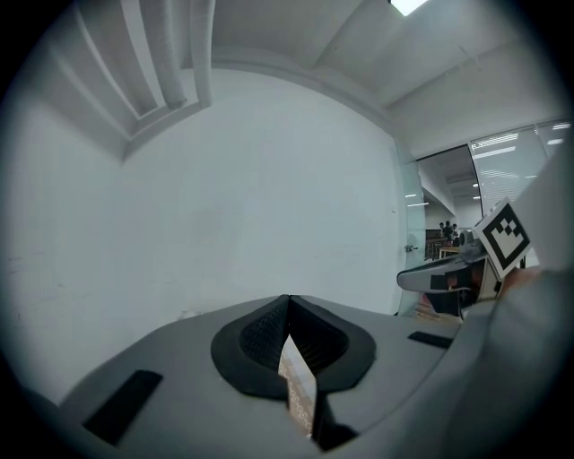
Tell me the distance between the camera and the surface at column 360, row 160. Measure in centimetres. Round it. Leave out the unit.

109

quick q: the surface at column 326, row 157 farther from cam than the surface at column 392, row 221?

no

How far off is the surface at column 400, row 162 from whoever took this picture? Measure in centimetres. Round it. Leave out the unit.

138

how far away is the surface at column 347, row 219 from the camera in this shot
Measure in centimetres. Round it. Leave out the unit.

100

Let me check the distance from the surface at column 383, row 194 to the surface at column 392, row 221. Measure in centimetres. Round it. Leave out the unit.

31

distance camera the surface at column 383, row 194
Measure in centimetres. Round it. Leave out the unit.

121

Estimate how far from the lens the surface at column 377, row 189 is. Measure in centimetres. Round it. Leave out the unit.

117

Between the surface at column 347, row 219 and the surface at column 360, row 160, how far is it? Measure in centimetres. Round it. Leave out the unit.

60

